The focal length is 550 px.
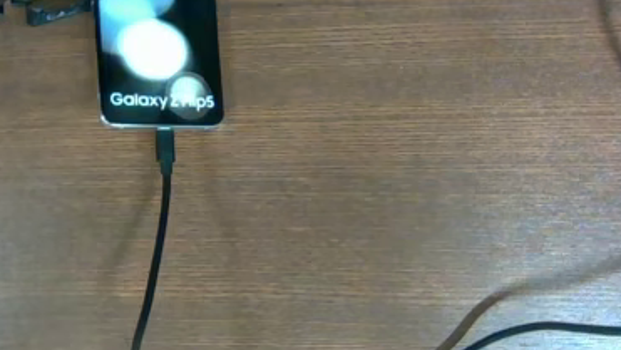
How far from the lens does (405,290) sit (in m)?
0.318

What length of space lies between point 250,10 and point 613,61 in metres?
0.212

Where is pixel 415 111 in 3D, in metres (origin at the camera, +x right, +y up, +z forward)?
(0.061, 0.036, 0.329)

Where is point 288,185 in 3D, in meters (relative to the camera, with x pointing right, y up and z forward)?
(-0.013, -0.006, 0.323)

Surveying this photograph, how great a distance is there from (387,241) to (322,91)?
0.097m

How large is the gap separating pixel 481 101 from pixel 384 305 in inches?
5.16

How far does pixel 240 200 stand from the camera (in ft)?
1.054

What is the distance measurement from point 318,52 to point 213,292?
0.510ft

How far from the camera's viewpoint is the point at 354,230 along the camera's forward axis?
0.321m

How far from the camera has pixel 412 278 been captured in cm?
31.9

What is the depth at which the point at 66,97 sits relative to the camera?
0.326m

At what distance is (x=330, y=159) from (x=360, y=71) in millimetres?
55

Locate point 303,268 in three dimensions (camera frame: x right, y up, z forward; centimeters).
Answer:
(-0.4, -5.5, 31.8)

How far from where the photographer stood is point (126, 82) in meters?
0.318

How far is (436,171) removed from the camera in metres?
0.326

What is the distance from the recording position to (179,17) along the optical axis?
1.070 feet

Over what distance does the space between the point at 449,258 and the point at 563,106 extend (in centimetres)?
10.9

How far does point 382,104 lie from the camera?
0.329m
